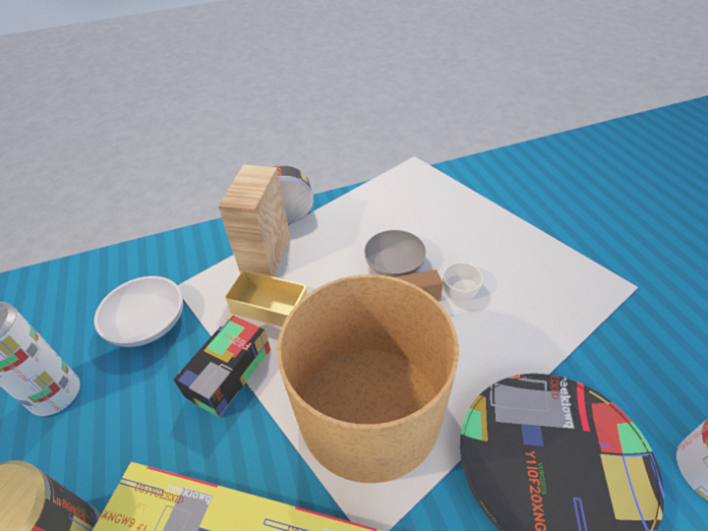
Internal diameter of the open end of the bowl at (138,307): 0.094 metres
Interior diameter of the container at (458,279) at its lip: 0.045 metres
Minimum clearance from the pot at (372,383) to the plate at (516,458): 0.019 metres
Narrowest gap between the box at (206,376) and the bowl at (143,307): 0.065 metres
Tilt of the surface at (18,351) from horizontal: 90 deg
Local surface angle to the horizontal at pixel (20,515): 0 deg
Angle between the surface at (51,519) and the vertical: 0 deg
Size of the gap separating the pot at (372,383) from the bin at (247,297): 0.062 metres
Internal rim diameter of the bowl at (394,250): 0.078 metres
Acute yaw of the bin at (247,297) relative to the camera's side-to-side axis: 19 deg
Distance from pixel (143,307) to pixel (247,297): 0.131 metres
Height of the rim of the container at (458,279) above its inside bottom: 0.019 metres
